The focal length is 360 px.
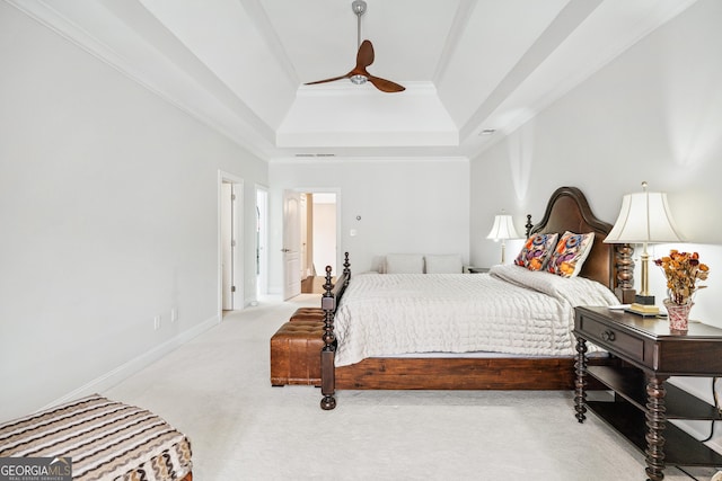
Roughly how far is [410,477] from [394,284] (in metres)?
1.74

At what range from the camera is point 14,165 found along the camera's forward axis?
212 centimetres

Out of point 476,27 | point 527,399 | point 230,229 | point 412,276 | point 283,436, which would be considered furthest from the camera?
point 230,229

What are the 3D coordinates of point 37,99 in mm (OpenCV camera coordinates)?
(-2008, -876, 2266)

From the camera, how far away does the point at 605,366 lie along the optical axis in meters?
2.47

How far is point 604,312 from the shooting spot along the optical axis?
84.7 inches

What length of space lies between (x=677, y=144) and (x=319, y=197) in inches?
334

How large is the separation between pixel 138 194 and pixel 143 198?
8 centimetres

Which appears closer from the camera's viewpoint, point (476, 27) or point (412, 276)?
point (476, 27)

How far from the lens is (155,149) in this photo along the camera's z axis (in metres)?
3.43

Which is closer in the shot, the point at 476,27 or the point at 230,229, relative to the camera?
the point at 476,27

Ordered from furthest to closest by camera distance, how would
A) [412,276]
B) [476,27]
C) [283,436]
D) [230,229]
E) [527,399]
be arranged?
[230,229], [412,276], [476,27], [527,399], [283,436]

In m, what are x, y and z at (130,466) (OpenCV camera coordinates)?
(-0.81, 0.80, 1.28)

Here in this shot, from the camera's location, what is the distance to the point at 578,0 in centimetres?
235

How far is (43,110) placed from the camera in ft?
7.56

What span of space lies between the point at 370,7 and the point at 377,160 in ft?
10.7

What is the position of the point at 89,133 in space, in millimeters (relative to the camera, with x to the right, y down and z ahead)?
(-1981, -782, 2662)

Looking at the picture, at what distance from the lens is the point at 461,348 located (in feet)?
8.34

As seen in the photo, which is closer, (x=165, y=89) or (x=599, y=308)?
(x=599, y=308)

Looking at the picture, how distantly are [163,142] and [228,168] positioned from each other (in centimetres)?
148

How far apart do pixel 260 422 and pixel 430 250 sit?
472 cm

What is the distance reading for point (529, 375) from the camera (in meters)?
2.57

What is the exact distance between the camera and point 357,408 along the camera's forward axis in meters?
2.54
